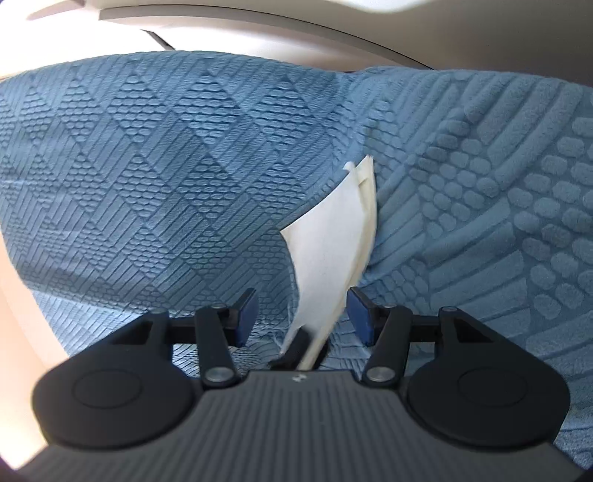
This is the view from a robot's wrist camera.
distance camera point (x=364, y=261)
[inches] 6.9in
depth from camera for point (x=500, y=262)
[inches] 3.2in
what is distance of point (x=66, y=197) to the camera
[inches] 10.4in
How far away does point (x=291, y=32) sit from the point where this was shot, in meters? 0.278m
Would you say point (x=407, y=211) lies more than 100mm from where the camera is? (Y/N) Y
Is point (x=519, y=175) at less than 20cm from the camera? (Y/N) Y
